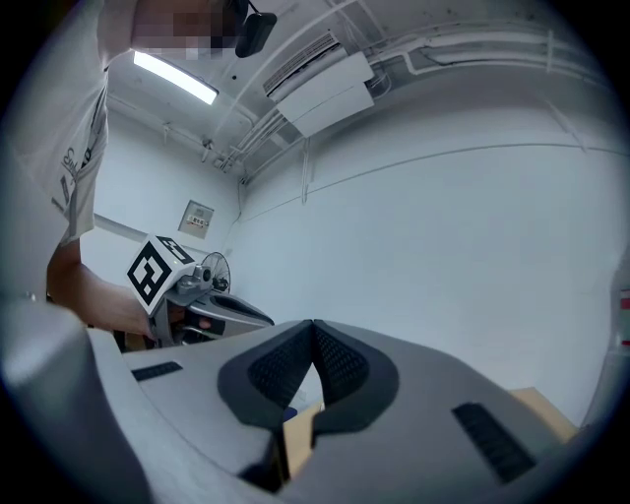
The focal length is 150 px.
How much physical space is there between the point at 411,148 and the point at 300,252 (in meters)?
1.242

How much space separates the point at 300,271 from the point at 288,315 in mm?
387

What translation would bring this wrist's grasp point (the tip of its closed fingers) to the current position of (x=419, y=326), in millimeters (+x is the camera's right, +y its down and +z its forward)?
(525, 337, 501)

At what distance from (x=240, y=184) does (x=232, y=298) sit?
10.372ft

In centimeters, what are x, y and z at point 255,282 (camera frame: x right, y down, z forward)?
(-70.3, 38.5, 162.1)

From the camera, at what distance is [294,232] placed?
141.9 centimetres

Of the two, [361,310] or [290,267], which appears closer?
[361,310]

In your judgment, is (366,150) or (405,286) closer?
(405,286)

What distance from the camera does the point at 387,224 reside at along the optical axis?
2.877ft

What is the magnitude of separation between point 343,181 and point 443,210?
820 millimetres

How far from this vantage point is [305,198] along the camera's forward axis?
1.473 m

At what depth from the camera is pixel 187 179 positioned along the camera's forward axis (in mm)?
1950

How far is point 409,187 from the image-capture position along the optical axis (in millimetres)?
838

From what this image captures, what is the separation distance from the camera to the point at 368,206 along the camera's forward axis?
1.001 meters

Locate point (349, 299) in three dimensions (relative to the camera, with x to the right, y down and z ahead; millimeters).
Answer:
(210, 320, 891)

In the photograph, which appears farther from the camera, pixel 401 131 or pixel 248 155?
pixel 248 155

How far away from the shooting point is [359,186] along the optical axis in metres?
1.095

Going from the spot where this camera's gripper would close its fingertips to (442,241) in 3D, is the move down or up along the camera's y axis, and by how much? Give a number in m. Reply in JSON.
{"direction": "up", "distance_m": 0.090}

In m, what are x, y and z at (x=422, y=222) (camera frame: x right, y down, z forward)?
(0.609, -0.147, 0.740)

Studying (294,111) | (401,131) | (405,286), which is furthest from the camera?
(294,111)

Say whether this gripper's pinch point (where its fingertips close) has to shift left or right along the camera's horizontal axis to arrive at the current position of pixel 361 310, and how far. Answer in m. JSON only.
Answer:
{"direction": "right", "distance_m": 0.276}

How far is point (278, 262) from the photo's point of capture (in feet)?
4.757

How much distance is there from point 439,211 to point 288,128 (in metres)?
2.194

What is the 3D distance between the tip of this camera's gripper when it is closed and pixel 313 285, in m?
1.018

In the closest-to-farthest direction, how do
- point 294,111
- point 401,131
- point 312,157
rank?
point 401,131, point 294,111, point 312,157

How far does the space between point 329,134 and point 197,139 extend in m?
2.067

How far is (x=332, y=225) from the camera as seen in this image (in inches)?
45.46
